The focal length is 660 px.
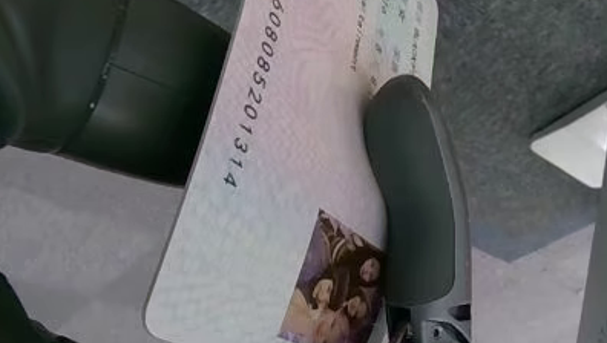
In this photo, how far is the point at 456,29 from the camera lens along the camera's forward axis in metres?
1.24

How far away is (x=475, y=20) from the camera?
4.020ft

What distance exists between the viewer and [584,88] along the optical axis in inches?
53.02

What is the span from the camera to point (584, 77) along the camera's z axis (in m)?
1.32

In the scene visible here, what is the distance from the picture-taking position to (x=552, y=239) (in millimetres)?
1832

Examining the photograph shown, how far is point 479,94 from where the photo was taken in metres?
1.38

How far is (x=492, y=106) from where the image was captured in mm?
1402

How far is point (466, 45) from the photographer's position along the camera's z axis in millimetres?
1274

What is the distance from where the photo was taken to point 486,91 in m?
1.36
